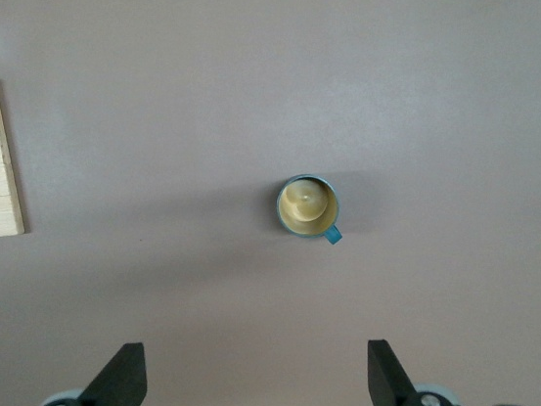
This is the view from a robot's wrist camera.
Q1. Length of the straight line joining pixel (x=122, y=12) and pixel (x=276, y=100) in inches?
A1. Approx. 10.1 inches

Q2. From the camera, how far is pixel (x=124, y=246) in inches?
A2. Approx. 24.1 inches

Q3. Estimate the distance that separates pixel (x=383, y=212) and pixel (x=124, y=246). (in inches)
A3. Approx. 16.3 inches

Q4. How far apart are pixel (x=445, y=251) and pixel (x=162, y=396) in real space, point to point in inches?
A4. Approx. 20.9 inches

